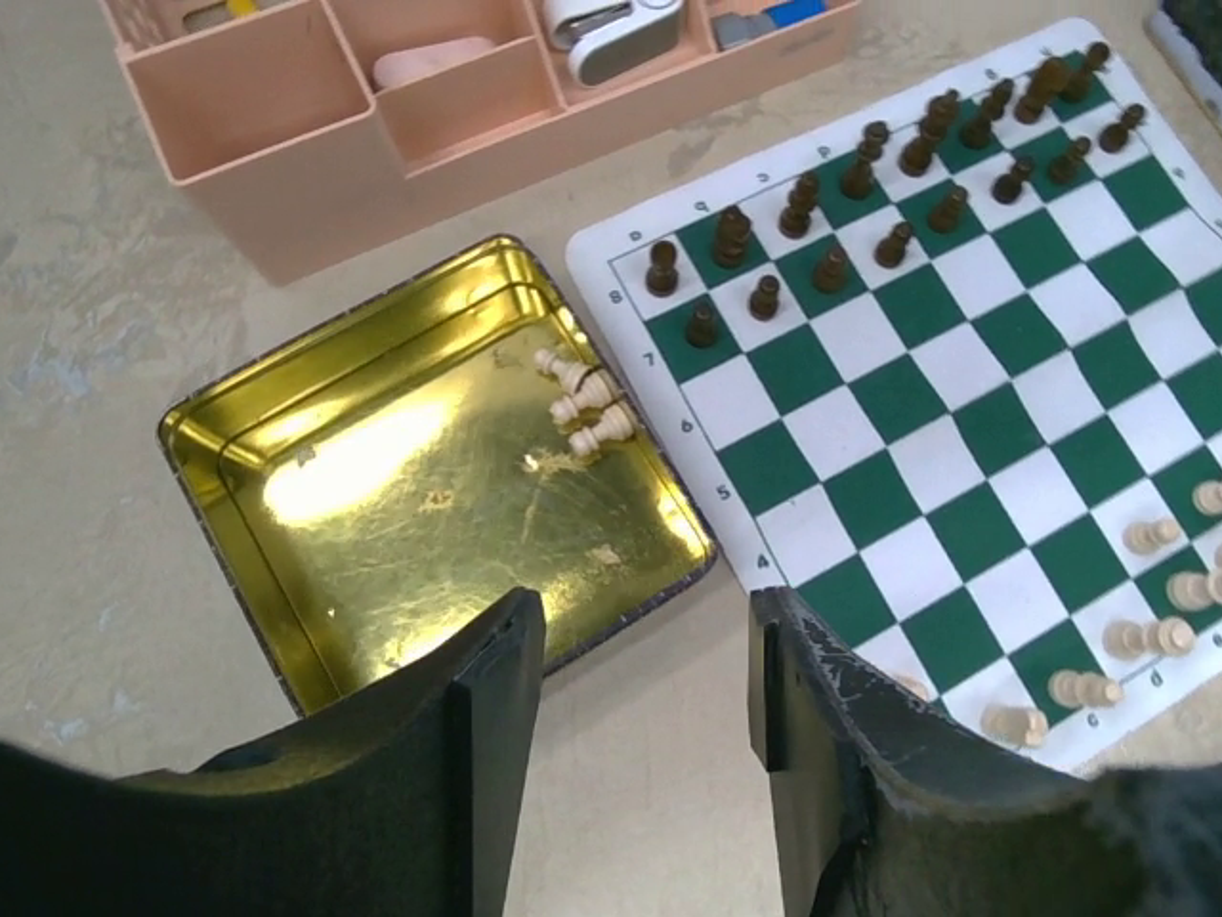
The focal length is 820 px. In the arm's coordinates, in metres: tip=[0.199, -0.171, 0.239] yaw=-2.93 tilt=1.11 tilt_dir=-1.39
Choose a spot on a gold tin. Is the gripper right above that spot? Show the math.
Gold tin: at (392, 495)
Going straight down, the gripper lands at: (649, 664)
Error right in the picture ≈ -0.118 m
Error up in the picture ≈ 0.073 m
Picture right, in the arm's axes = (cos(yaw), sin(yaw)) = (cos(-2.93), sin(-2.93)) = (-0.978, -0.210)
Picture up, in the arm's axes = (-sin(yaw), cos(yaw)) = (0.210, -0.978)
Move = error right × picture right + error up × picture up = -0.118 × (-0.978, -0.210) + 0.073 × (0.210, -0.978) = (0.131, -0.047) m
New position = tip + move = (0.199, -0.171) + (0.131, -0.047) = (0.330, -0.218) m
Distance to move = √(0.131² + (-0.047)²) = 0.139 m
Lined up (within 0.02 m)? 0.139 ≥ 0.02, so no
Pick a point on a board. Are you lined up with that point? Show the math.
Board: at (927, 434)
Going straight down, the gripper lands at: (649, 664)
Error right in the picture ≈ 0.132 m
Error up in the picture ≈ 0.108 m
Picture right, in the arm's axes = (cos(yaw), sin(yaw)) = (cos(-2.93), sin(-2.93)) = (-0.978, -0.210)
Picture up, in the arm's axes = (-sin(yaw), cos(yaw)) = (0.210, -0.978)
Move = error right × picture right + error up × picture up = 0.132 × (-0.978, -0.210) + 0.108 × (0.210, -0.978) = (-0.106, -0.133) m
New position = tip + move = (0.199, -0.171) + (-0.106, -0.133) = (0.093, -0.304) m
Distance to move = √((-0.106)² + (-0.133)²) = 0.170 m
Lined up (within 0.02 m)? 0.170 ≥ 0.02, so no
